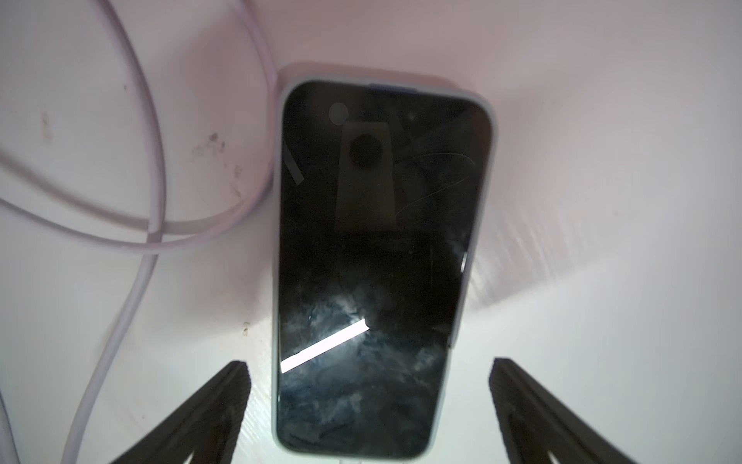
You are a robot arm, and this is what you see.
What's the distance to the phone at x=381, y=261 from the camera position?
It's 9.9 cm away.
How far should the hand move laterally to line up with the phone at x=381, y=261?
From here, 0.5 cm to the right.
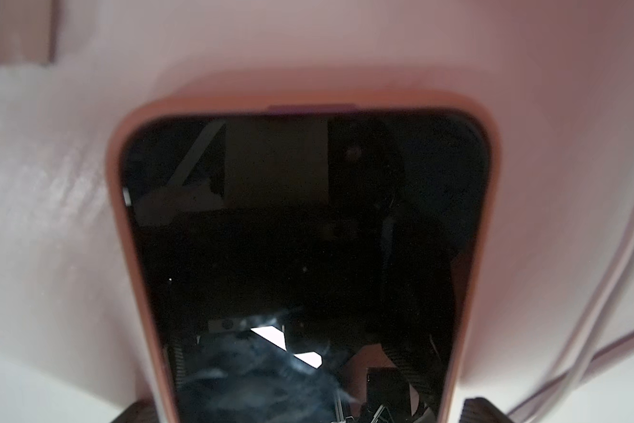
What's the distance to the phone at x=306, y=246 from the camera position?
It's 7.5 cm away.
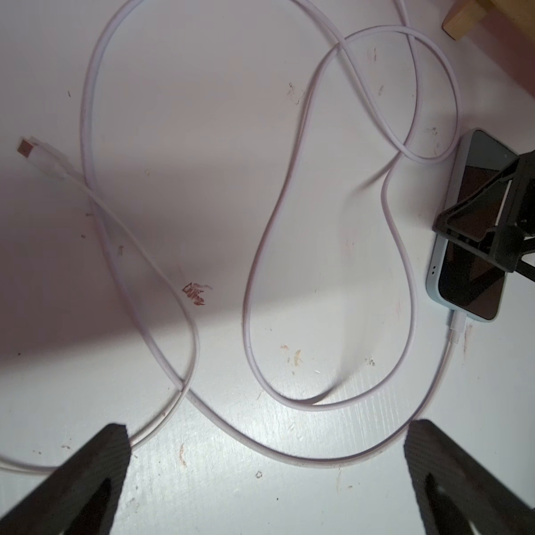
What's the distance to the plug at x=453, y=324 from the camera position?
It's 25.5 cm away.
